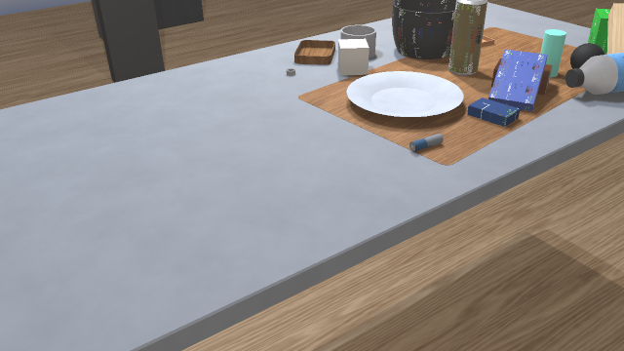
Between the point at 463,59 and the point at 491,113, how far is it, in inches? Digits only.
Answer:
8
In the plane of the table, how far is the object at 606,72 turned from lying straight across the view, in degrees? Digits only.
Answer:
15
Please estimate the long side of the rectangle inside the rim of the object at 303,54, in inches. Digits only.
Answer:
4
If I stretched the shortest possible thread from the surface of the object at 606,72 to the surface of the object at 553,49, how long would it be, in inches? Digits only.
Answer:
2
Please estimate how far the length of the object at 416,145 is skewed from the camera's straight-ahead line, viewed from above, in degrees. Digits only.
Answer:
61
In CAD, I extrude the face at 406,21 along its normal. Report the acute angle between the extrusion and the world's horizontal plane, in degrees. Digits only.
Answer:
2
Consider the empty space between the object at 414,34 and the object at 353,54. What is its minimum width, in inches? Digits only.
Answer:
3
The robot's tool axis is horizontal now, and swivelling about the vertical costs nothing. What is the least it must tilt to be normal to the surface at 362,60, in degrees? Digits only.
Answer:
0
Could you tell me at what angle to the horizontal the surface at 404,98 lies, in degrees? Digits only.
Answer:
0
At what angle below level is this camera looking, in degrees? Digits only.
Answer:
31
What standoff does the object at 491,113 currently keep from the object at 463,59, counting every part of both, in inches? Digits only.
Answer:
5
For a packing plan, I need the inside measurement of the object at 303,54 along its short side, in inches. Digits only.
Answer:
3
